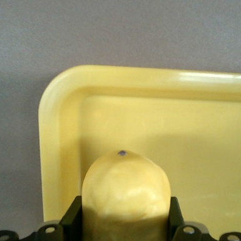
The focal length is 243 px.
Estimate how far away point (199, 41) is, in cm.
19.1
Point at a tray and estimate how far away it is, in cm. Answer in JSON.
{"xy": [221, 137], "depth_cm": 20.9}
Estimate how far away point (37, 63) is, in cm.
18.8
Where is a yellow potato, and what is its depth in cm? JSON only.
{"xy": [123, 188], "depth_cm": 12.7}
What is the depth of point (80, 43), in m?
0.18
